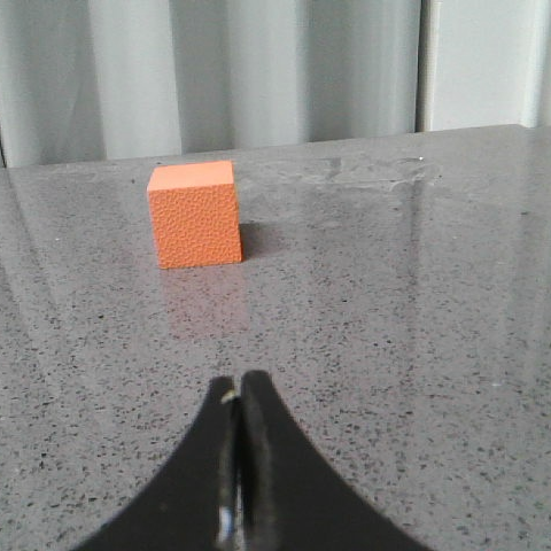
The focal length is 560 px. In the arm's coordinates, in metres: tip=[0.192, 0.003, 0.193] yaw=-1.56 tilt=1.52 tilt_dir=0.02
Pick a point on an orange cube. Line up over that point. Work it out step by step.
Orange cube: pixel (195, 215)
Where the gripper would land: below the picture
Error right in the picture ≈ -0.039 m
Error up in the picture ≈ 0.273 m
Picture right, in the arm's axes = (cos(yaw), sin(yaw)) = (cos(-1.56), sin(-1.56)) = (0.011, -1.000)
Picture up, in the arm's axes = (-sin(yaw), cos(yaw)) = (1.000, 0.011)
Move = error right × picture right + error up × picture up = -0.039 × (0.011, -1.000) + 0.273 × (1.000, 0.011) = (0.273, 0.042) m
Goal = tip + move = (0.192, 0.003) + (0.273, 0.042) = (0.465, 0.045) m
Distance to move = √(0.273² + 0.042²) = 0.276 m
Already lined up (within 0.02 m)? 0.276 ≥ 0.02, so no
